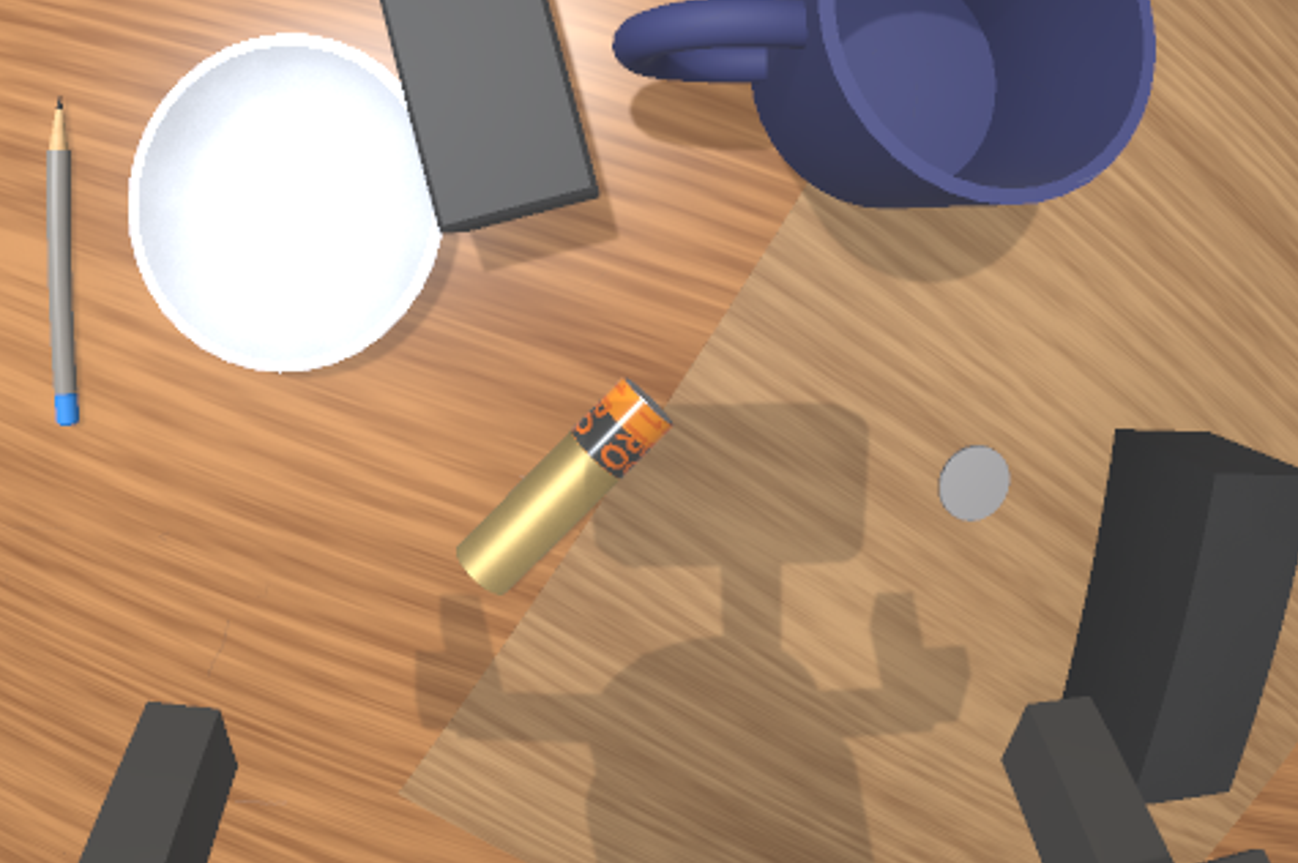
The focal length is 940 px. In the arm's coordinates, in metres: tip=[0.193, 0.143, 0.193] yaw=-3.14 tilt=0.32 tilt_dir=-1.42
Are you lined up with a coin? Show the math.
Coin: pixel (974, 482)
Where the gripper would land: (620, 477)
Offset right in the image ≈ 0.101 m
Offset up in the image ≈ -0.003 m
Image right, in the arm's axes = (cos(yaw), sin(yaw)) = (cos(-3.14), sin(-3.14)) = (-1.000, -0.002)
Image up, in the arm's axes = (-sin(yaw), cos(yaw)) = (0.002, -1.000)
Move = offset right × image right + offset up × image up = 0.101 × (-1.000, -0.002) + (-0.003) × (0.002, -1.000) = (-0.101, 0.003) m
Goal = tip + move = (0.193, 0.143) + (-0.101, 0.003) = (0.092, 0.146) m
Length of the move = √((-0.101)² + 0.003²) = 0.101 m
Lined up (within 0.02 m)? 0.101 ≥ 0.02, so no
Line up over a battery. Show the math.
Battery: pixel (564, 487)
Where the gripper would land: (620, 477)
Offset right in the image ≈ -0.014 m
Offset up in the image ≈ -0.002 m
Image right, in the arm's axes = (cos(yaw), sin(yaw)) = (cos(-3.14), sin(-3.14)) = (-1.000, -0.002)
Image up, in the arm's axes = (-sin(yaw), cos(yaw)) = (0.002, -1.000)
Move = offset right × image right + offset up × image up = -0.014 × (-1.000, -0.002) + (-0.002) × (0.002, -1.000) = (0.014, 0.002) m
Goal = tip + move = (0.193, 0.143) + (0.014, 0.002) = (0.207, 0.145) m
Length of the move = √(0.014² + 0.002²) = 0.014 m
Already lined up (within 0.02 m)? 0.014 < 0.02, so yes
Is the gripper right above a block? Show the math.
Block: pixel (471, 25)
Where the gripper would land: (620, 477)
Offset right in the image ≈ -0.034 m
Offset up in the image ≈ 0.107 m
Image right, in the arm's axes = (cos(yaw), sin(yaw)) = (cos(-3.14), sin(-3.14)) = (-1.000, -0.002)
Image up, in the arm's axes = (-sin(yaw), cos(yaw)) = (0.002, -1.000)
Move = offset right × image right + offset up × image up = -0.034 × (-1.000, -0.002) + 0.107 × (0.002, -1.000) = (0.034, -0.107) m
Goal = tip + move = (0.193, 0.143) + (0.034, -0.107) = (0.227, 0.036) m
Length of the move = √(0.034² + (-0.107)²) = 0.112 m
Lined up (within 0.02 m)? 0.112 ≥ 0.02, so no
